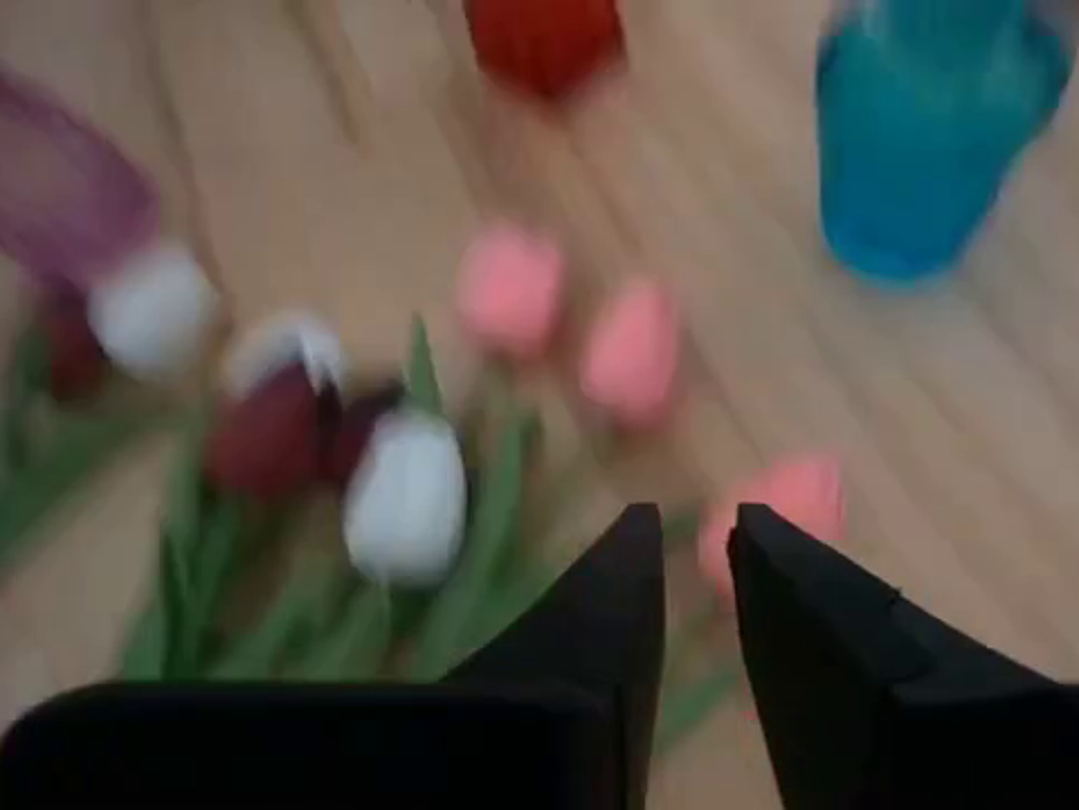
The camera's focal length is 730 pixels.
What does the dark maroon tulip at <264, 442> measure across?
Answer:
0.033 metres
